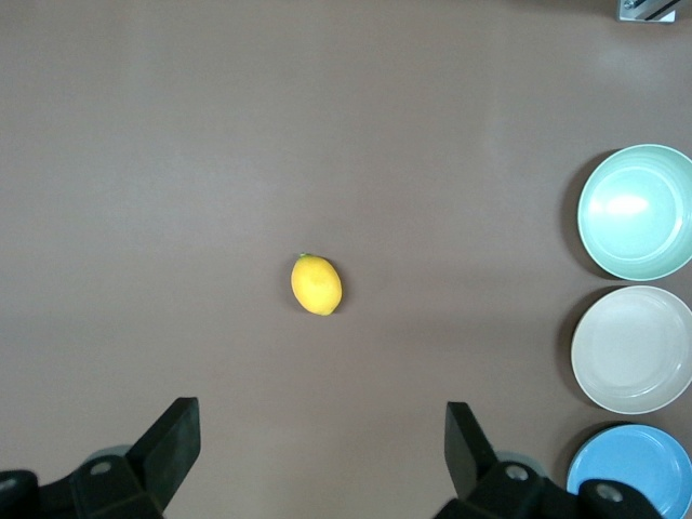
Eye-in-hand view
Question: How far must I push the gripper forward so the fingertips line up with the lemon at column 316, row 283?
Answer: Around 415 millimeters forward.

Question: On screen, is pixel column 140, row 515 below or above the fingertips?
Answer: Pixel column 140, row 515 appears below the fingertips in the image.

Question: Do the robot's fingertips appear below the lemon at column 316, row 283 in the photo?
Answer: Yes.

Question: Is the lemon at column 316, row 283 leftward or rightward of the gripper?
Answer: The lemon at column 316, row 283? left.

